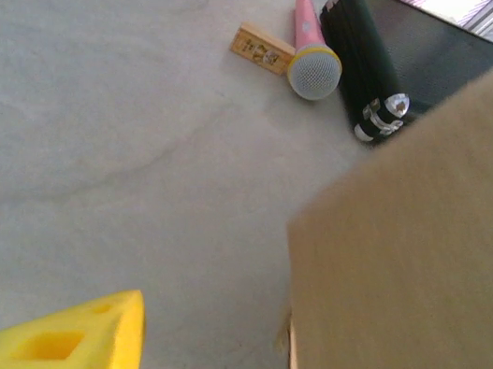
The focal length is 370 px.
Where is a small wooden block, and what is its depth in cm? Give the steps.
Location: (263, 48)
Endpoints: (235, 35), (289, 63)
Apparent span = √((289 - 235)² + (63 - 35)²) = 61 px
Actual span ≈ 6.0 cm
Distance from the camera = focal length × actual span / apparent span = 370 × 6.0 / 61 = 36.4 cm
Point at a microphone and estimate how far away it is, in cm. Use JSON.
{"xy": [313, 65], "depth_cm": 35.2}
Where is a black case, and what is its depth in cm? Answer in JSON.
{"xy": [404, 49], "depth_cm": 38.7}
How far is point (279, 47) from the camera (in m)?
0.36
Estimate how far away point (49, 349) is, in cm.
7.2
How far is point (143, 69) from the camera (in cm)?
30.8
